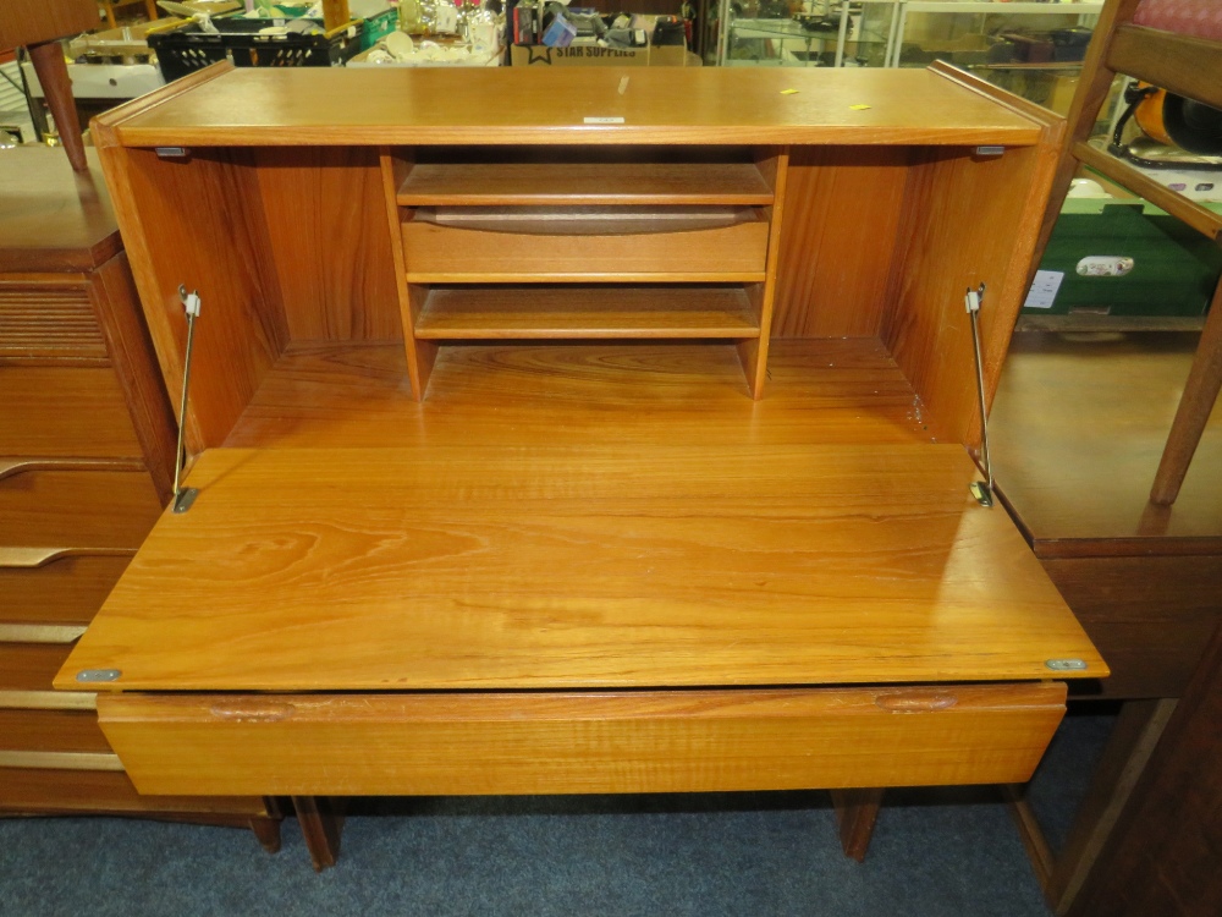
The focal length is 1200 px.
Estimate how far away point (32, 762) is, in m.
1.61
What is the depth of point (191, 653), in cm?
109.5
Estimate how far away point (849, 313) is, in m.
1.61
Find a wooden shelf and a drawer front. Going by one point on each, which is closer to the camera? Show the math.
Wooden shelf: at (584, 185), depth ~ 136.8 cm
Drawer front: at (582, 742), depth ~ 113.9 cm
Comparison: 113.9 < 136.8
Closer to the camera: drawer front
